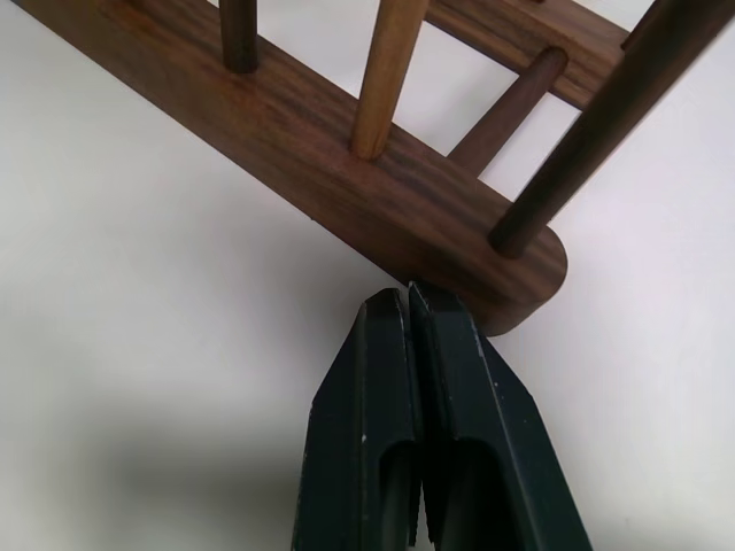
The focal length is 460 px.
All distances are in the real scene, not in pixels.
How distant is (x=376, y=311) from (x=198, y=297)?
0.045 metres

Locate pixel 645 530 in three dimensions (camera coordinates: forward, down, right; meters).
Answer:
(0.092, 0.053, 0.058)

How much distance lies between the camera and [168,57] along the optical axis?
0.346 ft

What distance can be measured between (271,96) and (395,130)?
0.029 m

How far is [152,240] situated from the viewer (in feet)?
0.345

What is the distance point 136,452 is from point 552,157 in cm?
9.3

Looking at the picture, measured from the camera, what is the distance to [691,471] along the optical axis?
9.8 centimetres

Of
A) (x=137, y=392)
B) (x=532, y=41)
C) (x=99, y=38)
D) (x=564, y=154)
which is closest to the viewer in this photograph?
(x=564, y=154)

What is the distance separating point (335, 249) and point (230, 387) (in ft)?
0.132

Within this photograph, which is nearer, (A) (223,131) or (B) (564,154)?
(B) (564,154)

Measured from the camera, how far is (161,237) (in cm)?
10.6

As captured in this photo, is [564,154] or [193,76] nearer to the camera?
[564,154]

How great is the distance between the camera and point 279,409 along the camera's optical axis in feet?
0.309

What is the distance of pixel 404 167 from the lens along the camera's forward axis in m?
0.099

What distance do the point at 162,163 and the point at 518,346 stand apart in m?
0.099

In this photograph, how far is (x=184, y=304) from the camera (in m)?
0.100

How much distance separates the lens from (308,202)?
10.9 centimetres

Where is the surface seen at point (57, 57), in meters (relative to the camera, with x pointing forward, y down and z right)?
(0.127, -0.061, -0.086)

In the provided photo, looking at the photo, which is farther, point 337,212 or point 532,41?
point 532,41

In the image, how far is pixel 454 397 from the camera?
0.061m

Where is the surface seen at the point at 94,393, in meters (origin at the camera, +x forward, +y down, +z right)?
(0.090, 0.024, -0.054)

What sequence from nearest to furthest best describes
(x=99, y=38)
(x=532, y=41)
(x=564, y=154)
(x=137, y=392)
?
(x=564, y=154) < (x=137, y=392) < (x=99, y=38) < (x=532, y=41)
